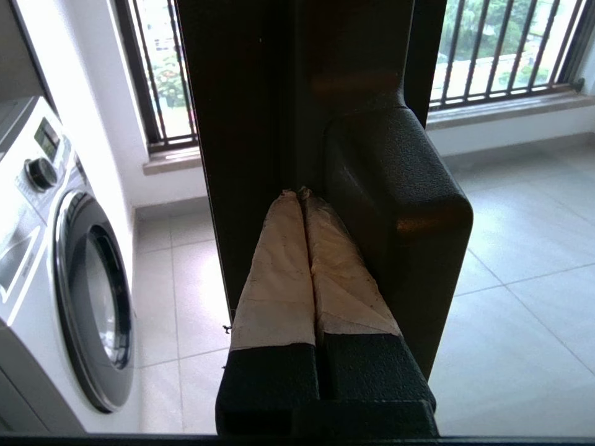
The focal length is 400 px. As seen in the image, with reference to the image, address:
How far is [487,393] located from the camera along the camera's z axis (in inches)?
46.36

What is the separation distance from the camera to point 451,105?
2193mm

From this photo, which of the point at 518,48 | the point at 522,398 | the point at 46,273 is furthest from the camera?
the point at 518,48

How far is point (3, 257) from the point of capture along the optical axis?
1.689ft

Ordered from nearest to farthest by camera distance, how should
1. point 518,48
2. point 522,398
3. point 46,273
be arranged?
point 46,273 < point 522,398 < point 518,48

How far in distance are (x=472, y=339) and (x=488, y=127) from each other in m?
1.278

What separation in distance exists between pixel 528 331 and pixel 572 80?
1.664 metres

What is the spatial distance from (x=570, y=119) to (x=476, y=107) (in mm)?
545

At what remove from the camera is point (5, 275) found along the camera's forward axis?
0.503m

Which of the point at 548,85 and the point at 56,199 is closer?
the point at 56,199

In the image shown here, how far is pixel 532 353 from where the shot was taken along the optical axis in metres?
1.281

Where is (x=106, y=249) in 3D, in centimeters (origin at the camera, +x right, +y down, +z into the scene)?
(-49.2, 6.8, 100.1)

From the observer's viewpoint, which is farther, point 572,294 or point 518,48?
point 518,48

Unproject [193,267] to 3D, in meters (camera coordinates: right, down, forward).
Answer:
(-0.395, 0.171, 1.498)

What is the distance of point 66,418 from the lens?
616 mm

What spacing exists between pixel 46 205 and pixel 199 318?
2.467ft

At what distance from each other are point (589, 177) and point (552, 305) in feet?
3.155

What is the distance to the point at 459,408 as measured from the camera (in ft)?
3.738

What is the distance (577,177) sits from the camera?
6.720ft

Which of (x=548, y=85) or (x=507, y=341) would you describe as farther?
(x=548, y=85)

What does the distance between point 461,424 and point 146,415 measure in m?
0.858

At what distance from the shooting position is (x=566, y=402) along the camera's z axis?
116.5 centimetres

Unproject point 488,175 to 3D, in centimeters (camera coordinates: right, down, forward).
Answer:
(92.8, -23.1, 203.8)
